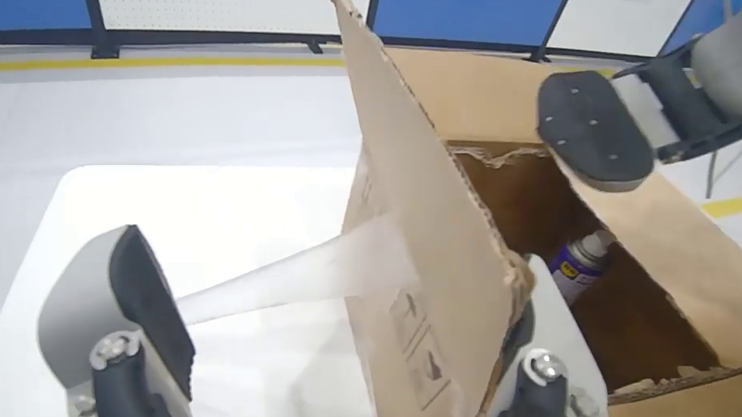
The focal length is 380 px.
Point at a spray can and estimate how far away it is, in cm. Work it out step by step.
Pixel: (579, 265)
Edges: (564, 245), (598, 278)
Size in pixels = √((598 − 564)² + (278 − 245)²) = 47 px
True size ≈ 4.3 cm
Distance from the camera = focal length × true size / size in pixels = 380 × 4.3 / 47 = 34.8 cm
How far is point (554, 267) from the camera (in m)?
0.382
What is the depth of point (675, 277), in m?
0.274
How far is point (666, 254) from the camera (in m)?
0.290
